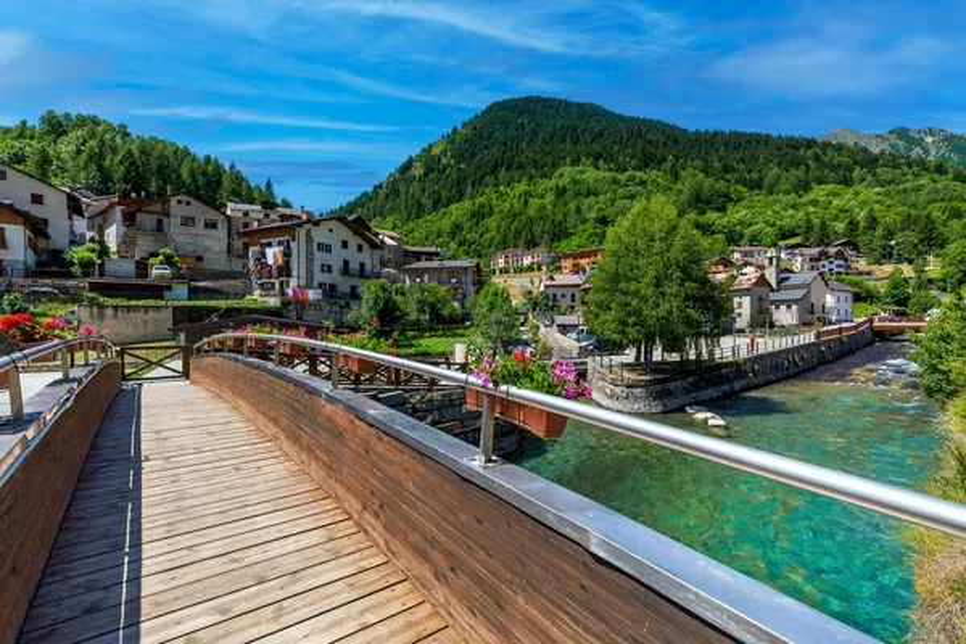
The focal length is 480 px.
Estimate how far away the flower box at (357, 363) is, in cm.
501.2
